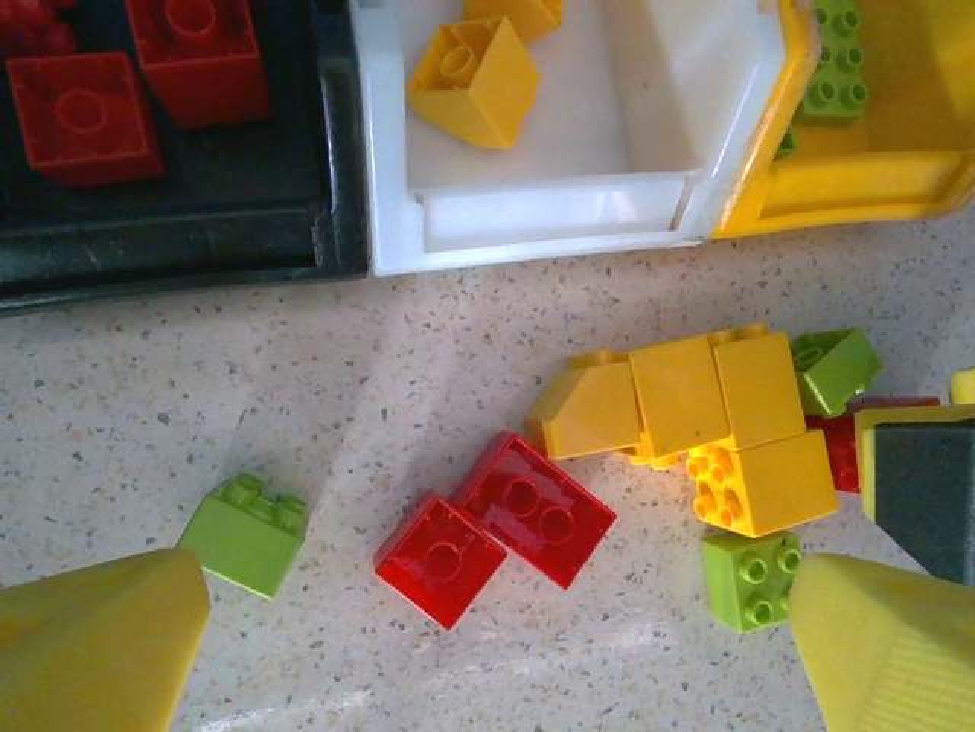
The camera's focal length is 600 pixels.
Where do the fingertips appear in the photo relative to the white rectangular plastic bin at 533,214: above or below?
Below
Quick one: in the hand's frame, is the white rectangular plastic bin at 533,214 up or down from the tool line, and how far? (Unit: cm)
3.0 cm up
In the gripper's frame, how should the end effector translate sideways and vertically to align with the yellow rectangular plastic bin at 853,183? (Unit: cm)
13.1 cm right / 3.4 cm up
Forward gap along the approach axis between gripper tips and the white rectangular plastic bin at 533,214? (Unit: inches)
4.8 in
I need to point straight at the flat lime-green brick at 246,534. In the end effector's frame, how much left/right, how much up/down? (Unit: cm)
7.3 cm left / 4.9 cm down
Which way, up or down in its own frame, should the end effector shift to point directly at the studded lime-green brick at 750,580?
Down
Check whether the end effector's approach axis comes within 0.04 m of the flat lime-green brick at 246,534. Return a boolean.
False
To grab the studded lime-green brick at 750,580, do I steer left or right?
Right
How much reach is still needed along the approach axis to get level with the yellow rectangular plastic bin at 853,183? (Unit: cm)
15.9 cm
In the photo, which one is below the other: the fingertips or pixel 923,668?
Pixel 923,668
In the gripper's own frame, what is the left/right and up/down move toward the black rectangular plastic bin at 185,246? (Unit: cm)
8.8 cm left / 2.7 cm up
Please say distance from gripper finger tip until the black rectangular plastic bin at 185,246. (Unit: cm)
13.2 cm
